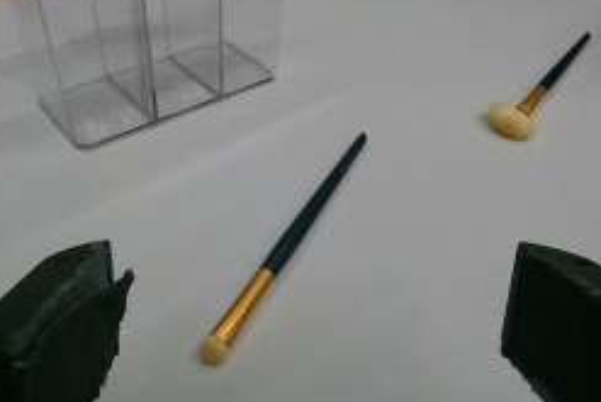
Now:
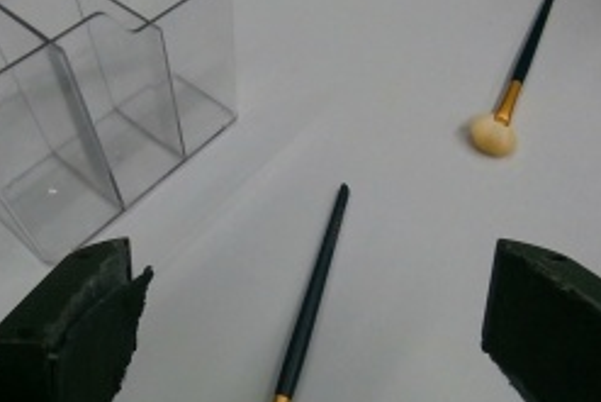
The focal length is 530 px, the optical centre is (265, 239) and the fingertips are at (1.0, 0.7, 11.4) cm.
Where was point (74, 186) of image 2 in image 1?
[118, 100]
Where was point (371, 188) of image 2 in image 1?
[387, 145]
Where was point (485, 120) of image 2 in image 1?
[506, 107]
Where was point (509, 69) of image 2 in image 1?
[537, 79]
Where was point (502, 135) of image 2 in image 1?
[521, 122]
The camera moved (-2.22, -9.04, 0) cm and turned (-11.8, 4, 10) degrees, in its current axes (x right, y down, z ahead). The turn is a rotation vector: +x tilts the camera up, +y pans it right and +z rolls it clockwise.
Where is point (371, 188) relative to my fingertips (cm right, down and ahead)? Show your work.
Match in image 1: (387, 145)
Lens distortion: small
Corrected for the turn = (387, 145) rotated by (11.8, -4, -10) degrees = (326, 11)
Shift in y = 11 − 188 = -177 px
Pixels from centre = 11 − 239 = -228 px
Depth = (focal length × move down − pixels from centre × move ahead) ÷ shift = (530 × (-9.04) − (-228) × 0) ÷ (-177) = (-4791.2 − 0) ÷ (-177) = -4791.2 ÷ (-177) = 27.1 cm
Right of the camera = (x − centre x) × depth ÷ focal length = (371 − 265) × 27.1 ÷ 530 = 5.4 cm
Down from the camera = (y − centre y) × depth ÷ focal length = (188 − 239) × 27.1 ÷ 530 = -2.6 cm
From the fingertips = (right, down, depth) − fingertips = (5.4, -2.6, 27.1) − (1.0, 0.7, 11.4) = (4.4, -3.3, 15.7) cm
Would the fingertips close on that exact spot? no
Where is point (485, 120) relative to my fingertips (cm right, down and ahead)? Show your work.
Match in image 1: (506, 107)
Lens distortion: small
Corrected for the turn = (506, 107) rotated by (11.8, -4, -10) degrees = (443, -51)
Shift in y = -51 − 120 = -171 px
Pixels from centre = -51 − 239 = -290 px
Depth = (focal length × move down − pixels from centre × move ahead) ÷ shift = (530 × (-9.04) − (-290) × 0) ÷ (-171) = (-4791.2 − 0) ÷ (-171) = -4791.2 ÷ (-171) = 28.0 cm
Right of the camera = (x − centre x) × depth ÷ focal length = (485 − 265) × 28.0 ÷ 530 = 11.6 cm
Down from the camera = (y − centre y) × depth ÷ focal length = (120 − 239) × 28.0 ÷ 530 = -6.3 cm
From the fingertips = (right, down, depth) − fingertips = (11.6, -6.3, 28.0) − (1.0, 0.7, 11.4) = (10.6, -7.0, 16.6) cm
Would the fingertips close on that exact spot? no
